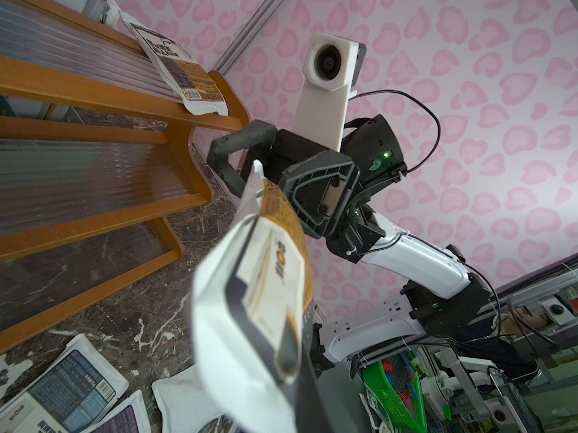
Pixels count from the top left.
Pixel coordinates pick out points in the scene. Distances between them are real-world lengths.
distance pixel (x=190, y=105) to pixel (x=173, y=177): 181 mm
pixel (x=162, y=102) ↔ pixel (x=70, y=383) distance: 334 mm
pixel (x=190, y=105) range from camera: 265 mm
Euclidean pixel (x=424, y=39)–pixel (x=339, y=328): 703 mm
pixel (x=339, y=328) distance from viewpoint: 509 mm
